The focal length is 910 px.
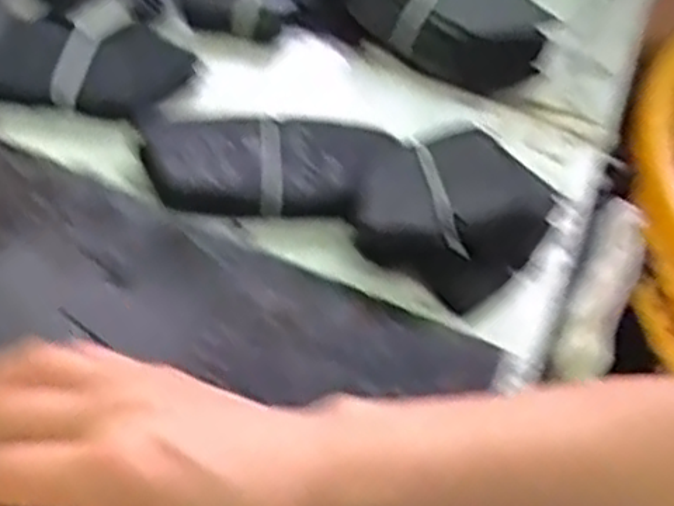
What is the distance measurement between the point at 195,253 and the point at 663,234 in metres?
0.330

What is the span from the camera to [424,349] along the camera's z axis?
0.483m

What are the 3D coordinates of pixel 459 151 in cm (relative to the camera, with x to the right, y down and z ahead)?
(7.0, -5.8, 52.2)

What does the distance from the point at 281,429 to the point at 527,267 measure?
0.246 metres

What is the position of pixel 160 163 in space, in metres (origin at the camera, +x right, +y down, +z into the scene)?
(-0.103, -0.052, 0.529)

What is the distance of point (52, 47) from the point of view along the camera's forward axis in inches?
22.78

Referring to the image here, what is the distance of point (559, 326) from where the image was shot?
0.529 meters

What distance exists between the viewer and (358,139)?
0.559 m

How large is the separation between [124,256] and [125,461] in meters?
0.181

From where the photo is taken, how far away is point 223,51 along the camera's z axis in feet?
2.119

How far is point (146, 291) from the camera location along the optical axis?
47.2 cm

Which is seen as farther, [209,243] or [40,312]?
[209,243]

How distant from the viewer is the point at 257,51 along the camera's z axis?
0.642 metres

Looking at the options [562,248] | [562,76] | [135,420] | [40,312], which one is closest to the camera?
[135,420]

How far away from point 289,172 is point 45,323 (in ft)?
0.578

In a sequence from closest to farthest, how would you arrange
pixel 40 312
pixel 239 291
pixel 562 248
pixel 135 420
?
1. pixel 135 420
2. pixel 40 312
3. pixel 239 291
4. pixel 562 248

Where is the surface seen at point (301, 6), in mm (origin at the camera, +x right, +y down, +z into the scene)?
(-25, -173, 637)

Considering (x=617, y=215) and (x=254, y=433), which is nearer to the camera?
(x=254, y=433)

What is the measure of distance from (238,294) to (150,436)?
0.546 feet

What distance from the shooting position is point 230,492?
12.81 inches

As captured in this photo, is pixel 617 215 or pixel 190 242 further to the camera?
pixel 617 215

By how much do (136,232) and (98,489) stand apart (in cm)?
19.9

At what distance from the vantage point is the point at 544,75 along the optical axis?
66.4cm
